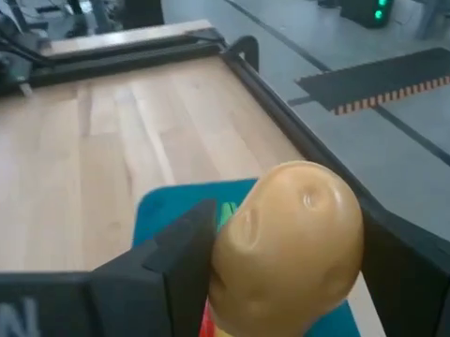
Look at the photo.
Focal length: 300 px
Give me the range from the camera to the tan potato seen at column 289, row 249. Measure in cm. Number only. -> 8.1
